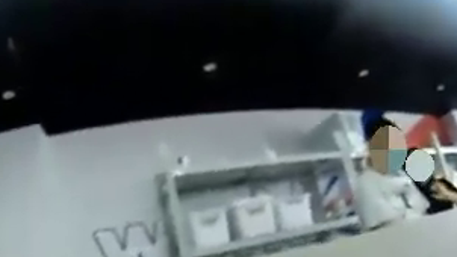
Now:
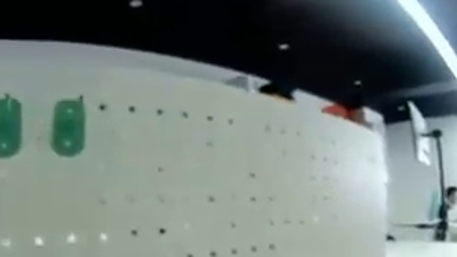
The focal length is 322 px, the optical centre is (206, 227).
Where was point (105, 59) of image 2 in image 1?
[193, 129]
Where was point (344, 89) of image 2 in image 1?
[430, 99]
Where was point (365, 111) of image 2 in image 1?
[454, 114]
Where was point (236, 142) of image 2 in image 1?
out of view
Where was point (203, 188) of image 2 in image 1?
out of view
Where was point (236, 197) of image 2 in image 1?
out of view
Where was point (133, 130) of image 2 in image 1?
out of view
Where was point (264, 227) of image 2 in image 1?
out of view
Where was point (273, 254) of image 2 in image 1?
out of view
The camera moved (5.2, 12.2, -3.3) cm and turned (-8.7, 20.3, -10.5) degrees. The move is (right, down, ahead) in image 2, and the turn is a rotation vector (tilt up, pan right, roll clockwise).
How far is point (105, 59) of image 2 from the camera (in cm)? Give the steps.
Match in image 1: (193, 129)
Lens distortion: too large to triangulate
Depth ≈ 252.5 cm
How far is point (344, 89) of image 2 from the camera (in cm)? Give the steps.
Match in image 1: (430, 99)
Lens distortion: too large to triangulate
Depth ≈ 383.0 cm
